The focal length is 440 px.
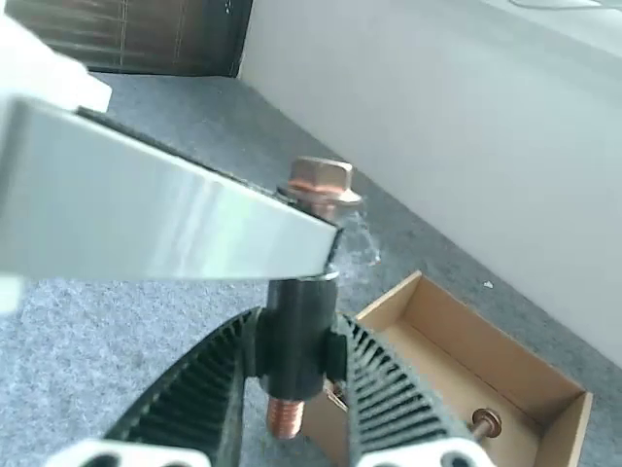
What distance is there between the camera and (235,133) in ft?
1.965

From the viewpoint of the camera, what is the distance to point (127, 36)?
631 mm

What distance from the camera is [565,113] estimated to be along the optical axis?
1.367 feet

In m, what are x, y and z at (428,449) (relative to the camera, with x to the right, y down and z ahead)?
(0.018, 0.037, 0.075)

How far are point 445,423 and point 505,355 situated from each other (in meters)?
0.287

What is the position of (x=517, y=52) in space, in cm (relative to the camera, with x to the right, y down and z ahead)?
(19.3, -18.0, 43.6)

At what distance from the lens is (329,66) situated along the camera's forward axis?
618 millimetres

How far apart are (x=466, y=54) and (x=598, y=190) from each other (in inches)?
7.61

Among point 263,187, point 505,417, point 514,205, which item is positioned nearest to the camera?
point 505,417

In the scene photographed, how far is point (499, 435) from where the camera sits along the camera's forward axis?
317 millimetres

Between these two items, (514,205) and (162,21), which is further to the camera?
(162,21)

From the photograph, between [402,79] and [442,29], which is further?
[402,79]

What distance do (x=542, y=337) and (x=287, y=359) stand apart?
1.309ft

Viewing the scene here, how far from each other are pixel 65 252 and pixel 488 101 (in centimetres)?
48.1

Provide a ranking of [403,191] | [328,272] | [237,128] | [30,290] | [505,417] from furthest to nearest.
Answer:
[237,128]
[403,191]
[505,417]
[30,290]
[328,272]

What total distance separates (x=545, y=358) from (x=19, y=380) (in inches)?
16.16

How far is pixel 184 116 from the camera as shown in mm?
593

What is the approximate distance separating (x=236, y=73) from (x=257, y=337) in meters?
0.747

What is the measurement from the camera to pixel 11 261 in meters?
0.056

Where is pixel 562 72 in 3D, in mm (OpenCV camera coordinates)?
(224, -150, 411)

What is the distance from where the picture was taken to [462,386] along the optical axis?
0.344 meters

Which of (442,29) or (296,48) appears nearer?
(442,29)

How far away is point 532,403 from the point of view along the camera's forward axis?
336 mm
